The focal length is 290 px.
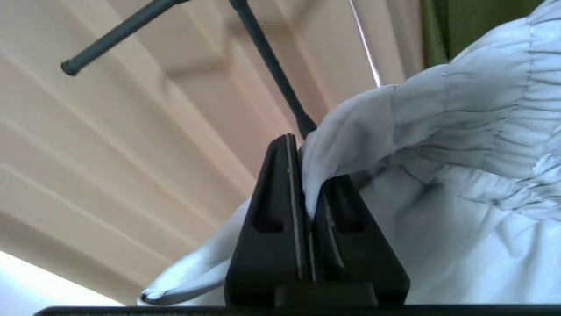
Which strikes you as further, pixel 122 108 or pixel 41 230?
pixel 41 230

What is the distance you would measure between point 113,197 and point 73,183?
0.118m

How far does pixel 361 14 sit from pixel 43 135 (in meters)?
0.824

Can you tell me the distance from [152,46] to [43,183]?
0.605 m

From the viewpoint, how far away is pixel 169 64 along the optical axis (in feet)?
1.966

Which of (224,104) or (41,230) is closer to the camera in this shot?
(224,104)

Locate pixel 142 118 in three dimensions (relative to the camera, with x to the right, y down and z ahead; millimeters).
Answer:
(-339, -95, 733)

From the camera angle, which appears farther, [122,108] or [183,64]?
[122,108]

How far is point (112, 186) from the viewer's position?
883mm

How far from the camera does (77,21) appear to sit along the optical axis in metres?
0.576

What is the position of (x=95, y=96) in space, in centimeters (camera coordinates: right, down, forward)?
(-42.7, -14.3, 68.1)

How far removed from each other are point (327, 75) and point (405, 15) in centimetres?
19.3

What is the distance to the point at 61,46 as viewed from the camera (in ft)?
1.998

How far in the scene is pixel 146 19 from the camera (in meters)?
0.398

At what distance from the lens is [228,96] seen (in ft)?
2.264

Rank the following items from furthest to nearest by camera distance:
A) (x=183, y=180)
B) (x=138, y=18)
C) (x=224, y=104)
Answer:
(x=183, y=180) > (x=224, y=104) > (x=138, y=18)

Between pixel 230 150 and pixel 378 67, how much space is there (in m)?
0.405

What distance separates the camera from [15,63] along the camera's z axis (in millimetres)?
628

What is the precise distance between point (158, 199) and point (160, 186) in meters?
0.069

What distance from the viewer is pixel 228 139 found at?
74.0cm

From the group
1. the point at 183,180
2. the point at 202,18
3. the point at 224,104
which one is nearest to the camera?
the point at 202,18

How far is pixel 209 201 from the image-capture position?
94.8 centimetres

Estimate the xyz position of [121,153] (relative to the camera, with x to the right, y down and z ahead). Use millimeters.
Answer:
(-425, -9, 793)
